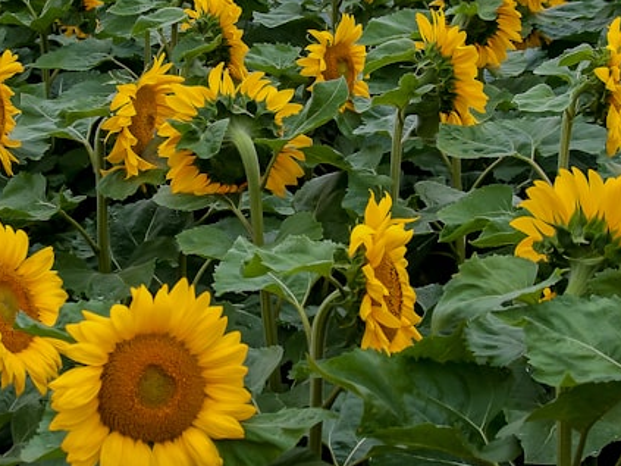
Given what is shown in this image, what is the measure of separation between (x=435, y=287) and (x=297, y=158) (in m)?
0.43

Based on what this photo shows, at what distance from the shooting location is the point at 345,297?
1847mm

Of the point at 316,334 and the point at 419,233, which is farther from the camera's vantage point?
the point at 419,233

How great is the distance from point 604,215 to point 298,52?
1906 mm

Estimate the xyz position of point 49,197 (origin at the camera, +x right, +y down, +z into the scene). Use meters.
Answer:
(-0.71, -0.10, 3.30)

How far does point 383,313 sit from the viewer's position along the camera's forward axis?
1817 mm

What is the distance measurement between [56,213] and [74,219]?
0.80 feet

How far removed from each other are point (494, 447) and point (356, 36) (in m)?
1.56

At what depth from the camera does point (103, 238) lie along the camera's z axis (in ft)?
9.95

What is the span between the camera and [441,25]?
8.81ft

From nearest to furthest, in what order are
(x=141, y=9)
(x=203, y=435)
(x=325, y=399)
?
(x=203, y=435) < (x=325, y=399) < (x=141, y=9)

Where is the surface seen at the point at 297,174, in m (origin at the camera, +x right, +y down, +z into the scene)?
(-0.03, -0.13, 2.60)

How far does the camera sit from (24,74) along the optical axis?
4123mm

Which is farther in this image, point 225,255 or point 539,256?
point 225,255

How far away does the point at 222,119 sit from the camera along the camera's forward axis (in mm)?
2380

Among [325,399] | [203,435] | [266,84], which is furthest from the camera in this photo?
[266,84]

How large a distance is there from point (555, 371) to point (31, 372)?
3.00 feet

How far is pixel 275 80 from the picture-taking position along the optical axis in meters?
3.23

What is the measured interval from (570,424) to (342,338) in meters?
0.81

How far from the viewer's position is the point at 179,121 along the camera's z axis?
92.4 inches

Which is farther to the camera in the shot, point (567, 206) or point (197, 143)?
point (197, 143)

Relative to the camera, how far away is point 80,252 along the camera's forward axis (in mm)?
3140

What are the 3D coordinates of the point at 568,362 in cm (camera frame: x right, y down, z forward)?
(31, 16, 144)
